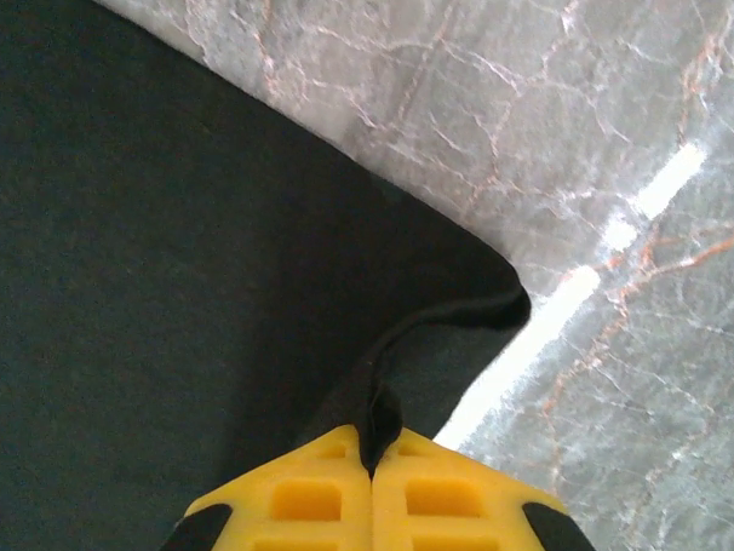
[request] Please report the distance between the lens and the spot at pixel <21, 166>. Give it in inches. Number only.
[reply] 6.6
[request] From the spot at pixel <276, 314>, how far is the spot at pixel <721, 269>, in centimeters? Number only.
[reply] 15.2
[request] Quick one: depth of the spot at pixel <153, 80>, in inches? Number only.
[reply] 6.0
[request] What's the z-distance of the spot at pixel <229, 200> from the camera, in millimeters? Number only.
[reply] 163
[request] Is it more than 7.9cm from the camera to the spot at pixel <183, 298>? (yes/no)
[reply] Yes
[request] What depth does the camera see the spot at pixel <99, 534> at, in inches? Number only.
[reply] 8.9
